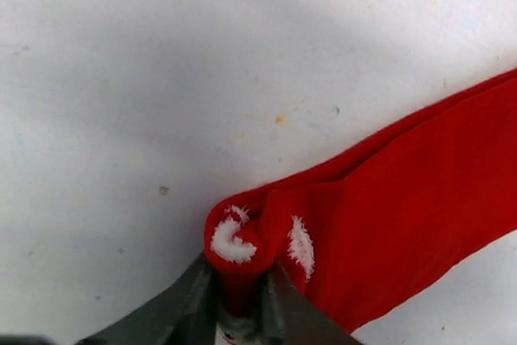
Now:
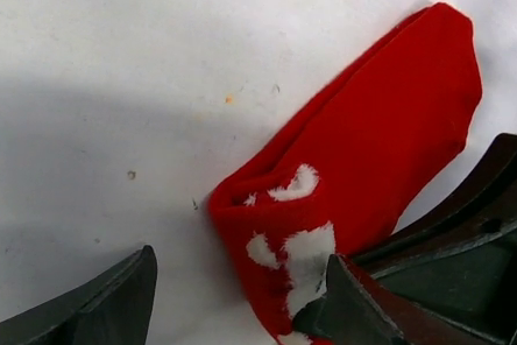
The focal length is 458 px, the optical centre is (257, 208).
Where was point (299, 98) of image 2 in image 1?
[361, 121]
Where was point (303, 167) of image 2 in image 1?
moved
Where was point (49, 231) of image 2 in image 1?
[73, 238]
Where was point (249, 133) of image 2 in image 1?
[297, 156]
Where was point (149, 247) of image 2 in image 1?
moved
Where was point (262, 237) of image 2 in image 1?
moved
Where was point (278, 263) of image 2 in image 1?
moved
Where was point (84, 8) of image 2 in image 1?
[131, 18]
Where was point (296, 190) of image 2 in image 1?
moved
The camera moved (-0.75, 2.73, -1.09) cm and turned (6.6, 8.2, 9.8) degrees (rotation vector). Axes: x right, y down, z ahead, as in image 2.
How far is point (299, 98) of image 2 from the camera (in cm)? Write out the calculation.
Match in image 1: (361, 121)
Lens distortion: small
Without the rotation = (361, 121) rotated by (-6.6, -8.2, -9.8) degrees = (282, 165)
Shift in y = 165 - 98 = 67 px
Pixels from centre = 165 - 208 = -43 px
Depth = (focal length * move down - pixels from centre * move ahead) / shift = (458 * 2.73 - (-43) * (-1.09)) / 67 = (1250.34 - 46.87) / 67 = 1203.47 / 67 = 18.0 cm
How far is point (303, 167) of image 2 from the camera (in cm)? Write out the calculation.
Match in image 1: it moved, so can't triangulate
Depth by eye ≈ 16.6 cm
